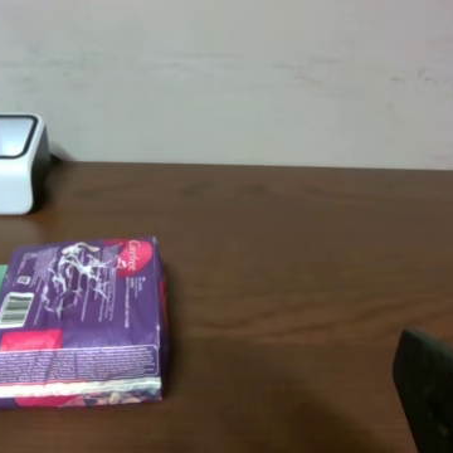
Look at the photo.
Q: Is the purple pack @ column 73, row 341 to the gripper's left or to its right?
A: left
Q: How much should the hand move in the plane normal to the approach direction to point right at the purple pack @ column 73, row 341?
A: left by 65 mm, then down by 94 mm
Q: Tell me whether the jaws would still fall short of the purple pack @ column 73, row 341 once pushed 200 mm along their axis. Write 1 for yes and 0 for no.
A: 0
